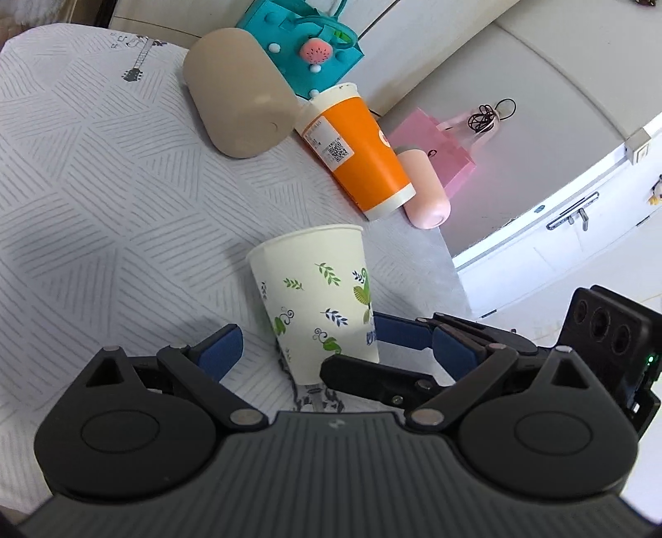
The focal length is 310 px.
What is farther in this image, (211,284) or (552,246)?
(552,246)

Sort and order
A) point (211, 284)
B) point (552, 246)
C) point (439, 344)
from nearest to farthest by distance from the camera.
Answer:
point (439, 344) < point (211, 284) < point (552, 246)

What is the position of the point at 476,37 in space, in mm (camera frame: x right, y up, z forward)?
(544, 830, 869)

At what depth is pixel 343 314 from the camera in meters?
0.158

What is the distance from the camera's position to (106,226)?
0.142 m

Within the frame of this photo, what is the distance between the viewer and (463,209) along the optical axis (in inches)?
34.90

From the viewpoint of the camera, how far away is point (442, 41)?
85.8cm

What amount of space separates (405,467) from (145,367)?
0.080 metres

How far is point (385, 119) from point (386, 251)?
101.2 centimetres

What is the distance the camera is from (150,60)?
21.7 cm

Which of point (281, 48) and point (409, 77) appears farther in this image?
point (409, 77)

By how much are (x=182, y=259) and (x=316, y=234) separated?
8.4 centimetres

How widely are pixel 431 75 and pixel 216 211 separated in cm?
115.7

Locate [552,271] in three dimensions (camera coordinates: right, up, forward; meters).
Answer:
(1.062, -0.082, 1.230)

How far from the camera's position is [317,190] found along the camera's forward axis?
0.961 ft

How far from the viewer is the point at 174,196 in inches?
7.23

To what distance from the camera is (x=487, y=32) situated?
2.736 feet
